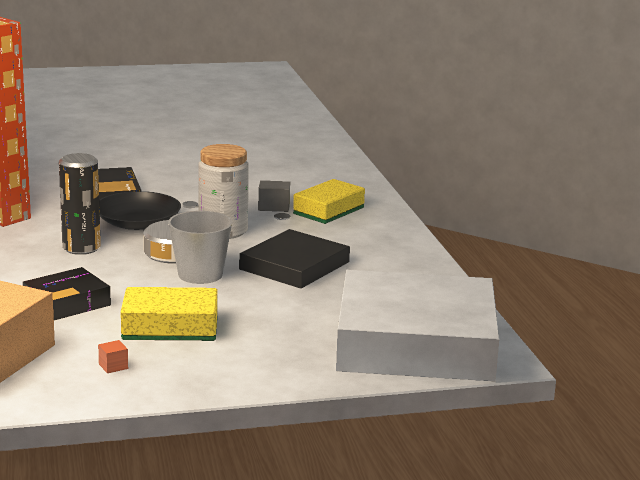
Prompt: the block at pixel (274,196), width
(in centimetres) Write numbers in words.
Response: Five centimetres.

Prompt: between the block at pixel (274,196) and the box at pixel (73,291) which is further from camera
Response: The block.

